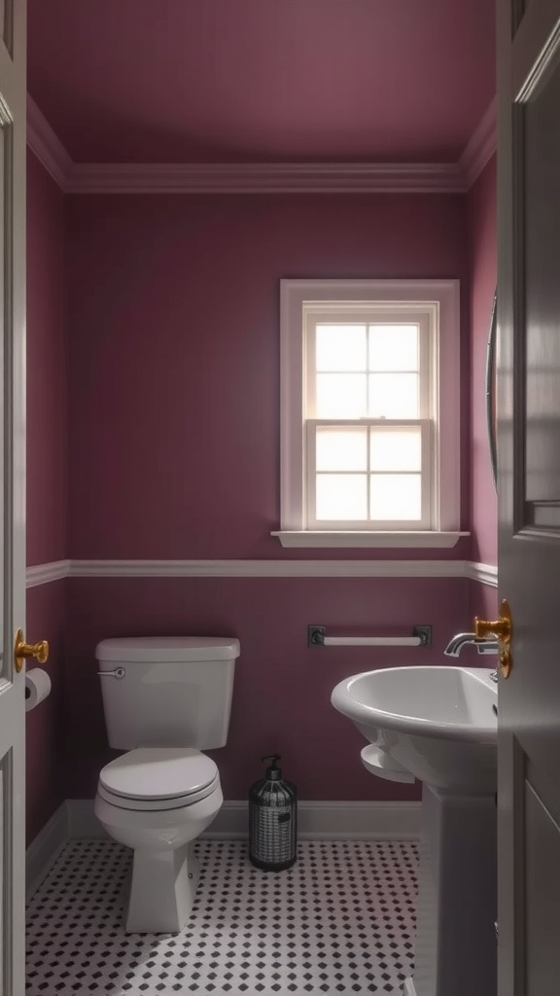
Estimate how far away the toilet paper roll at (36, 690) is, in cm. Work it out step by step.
Edges: (35, 667), (35, 707)
Real span ≈ 12.6 cm
Apparent span = 707 − 667 = 40 px
Focal length ≈ 720 px
Depth = focal length × real span ÷ apparent span = 720 × 12.6 ÷ 40 = 226.8 cm
